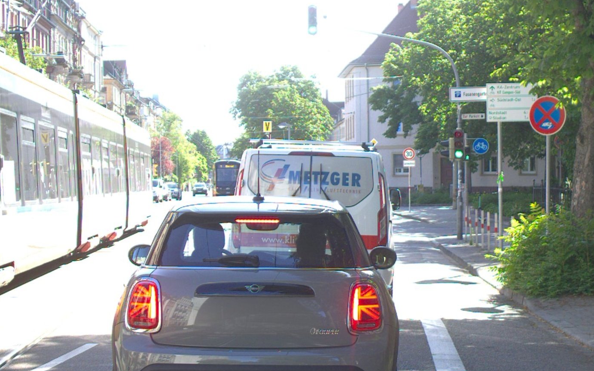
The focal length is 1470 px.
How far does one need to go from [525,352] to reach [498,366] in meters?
1.28

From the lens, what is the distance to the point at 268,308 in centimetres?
836

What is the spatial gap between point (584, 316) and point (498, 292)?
15.5 feet

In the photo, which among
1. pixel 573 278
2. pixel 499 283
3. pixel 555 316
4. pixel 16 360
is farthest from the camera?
pixel 499 283

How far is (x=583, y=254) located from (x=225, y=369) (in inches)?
500

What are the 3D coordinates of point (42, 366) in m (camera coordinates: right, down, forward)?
(-2.13, 1.51, 12.33)

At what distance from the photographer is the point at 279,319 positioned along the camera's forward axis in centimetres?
836

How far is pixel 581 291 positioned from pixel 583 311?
1.07m

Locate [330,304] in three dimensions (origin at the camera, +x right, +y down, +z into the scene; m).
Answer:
(0.19, 0.67, 8.35)

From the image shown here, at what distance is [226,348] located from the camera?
27.2ft

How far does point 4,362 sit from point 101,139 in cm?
1758

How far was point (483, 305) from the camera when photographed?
19.6 metres

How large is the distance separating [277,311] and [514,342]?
704 centimetres

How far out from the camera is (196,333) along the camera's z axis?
8.33 metres

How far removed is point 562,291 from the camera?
19.9 meters

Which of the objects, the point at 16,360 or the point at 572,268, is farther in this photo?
the point at 572,268

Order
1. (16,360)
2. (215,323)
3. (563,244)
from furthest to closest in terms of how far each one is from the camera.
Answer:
1. (563,244)
2. (16,360)
3. (215,323)

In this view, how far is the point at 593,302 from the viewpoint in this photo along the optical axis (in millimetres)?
19368

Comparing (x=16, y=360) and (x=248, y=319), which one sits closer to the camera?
(x=248, y=319)

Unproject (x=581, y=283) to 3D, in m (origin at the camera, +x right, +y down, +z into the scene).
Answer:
(3.86, 1.32, 19.90)

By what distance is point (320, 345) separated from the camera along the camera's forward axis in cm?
828

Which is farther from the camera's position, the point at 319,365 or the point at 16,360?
the point at 16,360

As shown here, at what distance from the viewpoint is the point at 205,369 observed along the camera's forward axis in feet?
26.9
